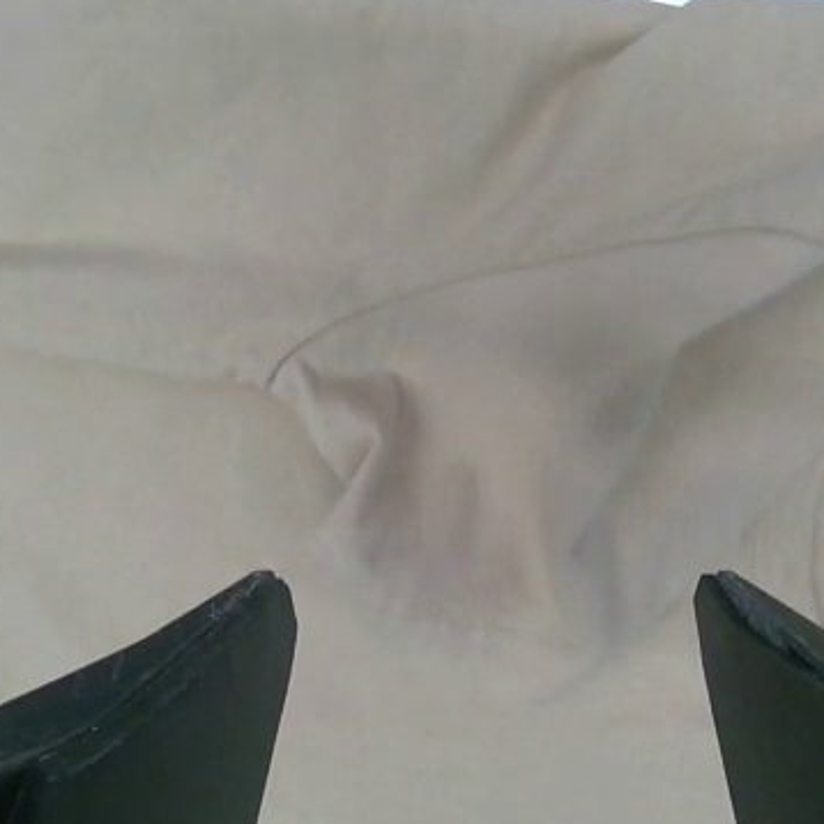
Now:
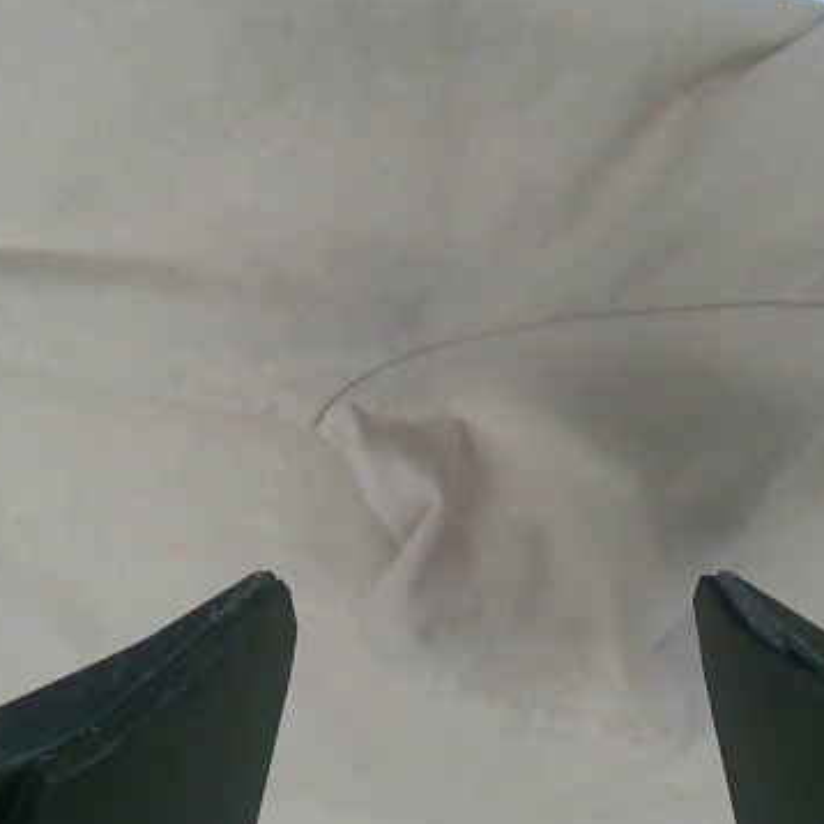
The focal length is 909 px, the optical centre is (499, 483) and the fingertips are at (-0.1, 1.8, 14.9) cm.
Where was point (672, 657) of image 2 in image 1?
[586, 563]
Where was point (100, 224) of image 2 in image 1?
[75, 217]
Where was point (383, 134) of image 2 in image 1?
[316, 127]
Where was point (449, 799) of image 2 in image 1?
[405, 733]
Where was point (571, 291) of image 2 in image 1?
[480, 249]
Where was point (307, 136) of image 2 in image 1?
[252, 133]
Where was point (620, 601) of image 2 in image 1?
[540, 522]
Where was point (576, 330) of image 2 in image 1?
[486, 283]
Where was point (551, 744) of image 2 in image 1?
[491, 666]
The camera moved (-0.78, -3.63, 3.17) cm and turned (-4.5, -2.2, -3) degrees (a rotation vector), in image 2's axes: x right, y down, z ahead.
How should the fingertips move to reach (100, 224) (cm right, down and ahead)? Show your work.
Same point in image 1: (75, 217)
Lens distortion: small
Corrected for the turn = (75, 217) rotated by (4.5, 2.2, 3) degrees = (122, 121)
Disparity in y = 121 − 224 = -103 px
Pixels from centre = 121 − 483 = -362 px
Depth = (focal length × move down − pixels from centre × move ahead) / disparity = (909 × (-3.63) − (-362) × 3.17) / (-103) = (-3299.67 − (-1147.54)) / (-103) = -2152.13 / (-103) = 20.9 cm
Right of the camera = (x − centre x) × depth / focal length = (100 − 499) × 20.9 / 909 = -9.2 cm
Down from the camera = (y − centre y) × depth / focal length = (224 − 483) × 20.9 / 909 = -6.0 cm
From the fingertips = (right, down, depth) − fingertips = (-9.2, -6.0, 20.9) − (-0.1, 1.8, 14.9) = (-9.1, -7.8, 6.0) cm
Between the fingers? no
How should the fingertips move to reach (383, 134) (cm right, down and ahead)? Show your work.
Same point in image 1: (316, 127)
Lens distortion: small
Corrected for the turn = (316, 127) rotated by (4.5, 2.2, 3) degrees = (368, 36)
Disparity in y = 36 − 134 = -98 px
Pixels from centre = 36 − 483 = -447 px
Depth = (focal length × move down − pixels from centre × move ahead) / disparity = (909 × (-3.63) − (-447) × 3.17) / (-98) = (-3299.67 − (-1416.99)) / (-98) = -1882.68 / (-98) = 19.2 cm
Right of the camera = (x − centre x) × depth / focal length = (383 − 499) × 19.2 / 909 = -2.5 cm
Down from the camera = (y − centre y) × depth / focal length = (134 − 483) × 19.2 / 909 = -7.4 cm
From the fingertips = (right, down, depth) − fingertips = (-2.5, -7.4, 19.2) − (-0.1, 1.8, 14.9) = (-2.4, -9.2, 4.3) cm
Between the fingers? no
